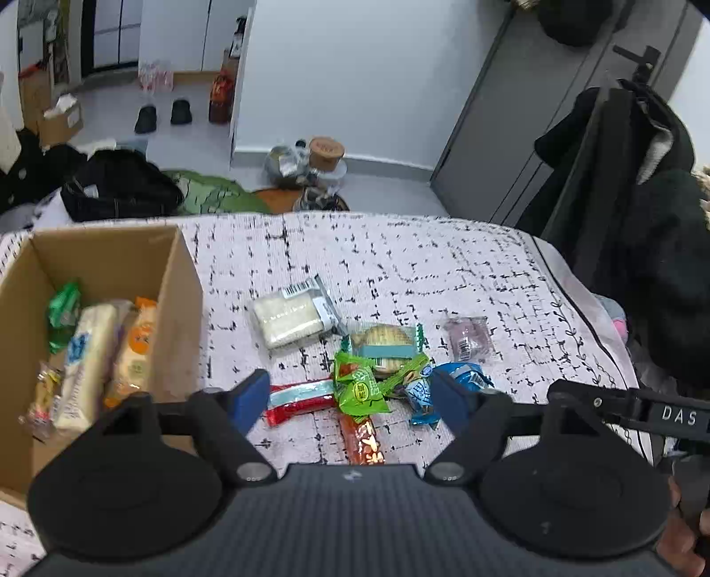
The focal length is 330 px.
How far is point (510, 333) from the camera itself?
0.33 meters

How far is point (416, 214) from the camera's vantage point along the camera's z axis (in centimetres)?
131.6

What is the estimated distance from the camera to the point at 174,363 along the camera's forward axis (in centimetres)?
17.9

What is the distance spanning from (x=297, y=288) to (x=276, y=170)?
3.103ft

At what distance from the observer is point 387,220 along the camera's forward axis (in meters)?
0.41

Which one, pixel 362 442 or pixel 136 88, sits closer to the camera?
pixel 362 442

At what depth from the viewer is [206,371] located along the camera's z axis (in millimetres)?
250

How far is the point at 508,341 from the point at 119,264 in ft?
1.23

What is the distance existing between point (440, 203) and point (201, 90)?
161.1 cm

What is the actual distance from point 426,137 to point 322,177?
1.742 ft

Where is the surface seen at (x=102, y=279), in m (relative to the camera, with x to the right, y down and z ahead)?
(-0.210, -0.014, 0.220)

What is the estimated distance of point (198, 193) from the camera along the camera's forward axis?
1048mm

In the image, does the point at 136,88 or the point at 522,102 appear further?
the point at 136,88

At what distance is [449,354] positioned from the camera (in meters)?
0.31

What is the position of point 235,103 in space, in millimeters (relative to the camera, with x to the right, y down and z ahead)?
(-449, -751, 1068)

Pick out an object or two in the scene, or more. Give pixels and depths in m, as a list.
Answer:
- pale cracker pack (291, 318): 0.272 m
- red wrapper (300, 402): 0.238 m
- small purple sweet (468, 340): 0.296 m
- cardboard box (182, 284): 0.207 m
- orange bar (362, 440): 0.224 m
- green packet (360, 389): 0.227 m

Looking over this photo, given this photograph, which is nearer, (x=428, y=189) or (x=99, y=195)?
(x=99, y=195)

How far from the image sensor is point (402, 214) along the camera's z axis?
1.29 m
